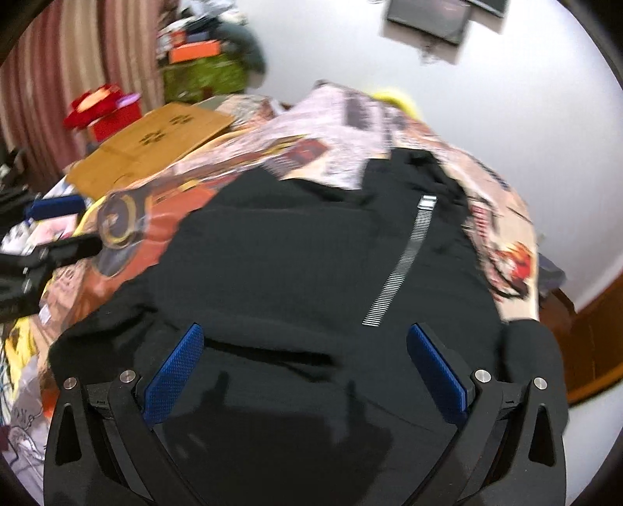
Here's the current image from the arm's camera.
Q1. Say the depth of the green table near (203, 78). Reply in plain English.
A1. Estimated at 100 cm.

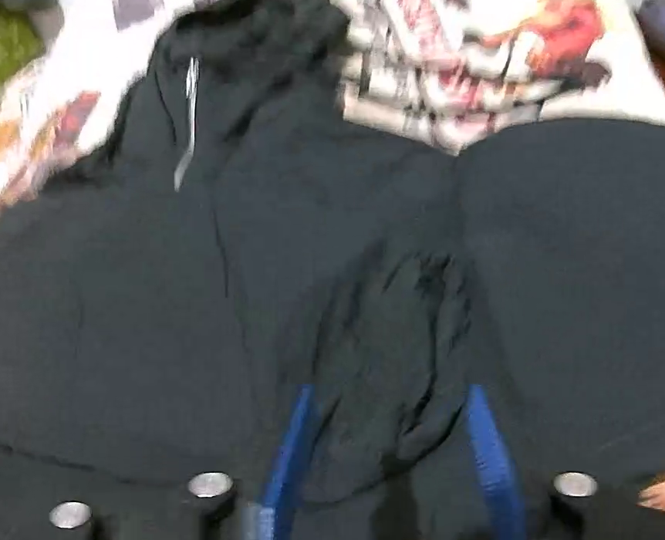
Q2. Say the depth of the bed near (525, 22). Reply in plain English.
A2. Estimated at 42 cm.

